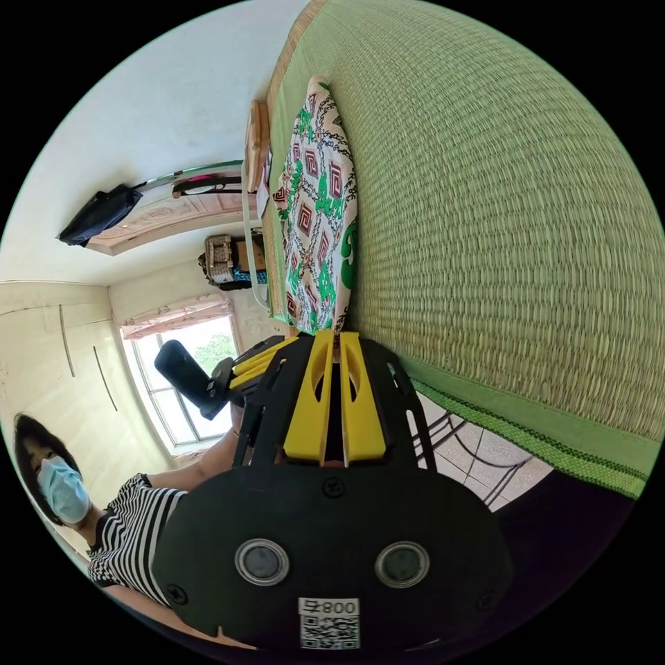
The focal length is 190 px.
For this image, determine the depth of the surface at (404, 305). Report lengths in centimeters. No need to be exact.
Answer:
16 centimeters
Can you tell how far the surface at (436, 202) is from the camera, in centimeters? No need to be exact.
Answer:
11 centimeters
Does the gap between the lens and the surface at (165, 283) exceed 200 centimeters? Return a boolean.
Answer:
True
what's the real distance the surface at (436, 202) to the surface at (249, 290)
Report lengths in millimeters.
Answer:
3287 millimeters
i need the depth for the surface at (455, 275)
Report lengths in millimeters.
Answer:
111 millimeters
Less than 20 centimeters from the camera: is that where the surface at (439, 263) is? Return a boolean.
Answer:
True
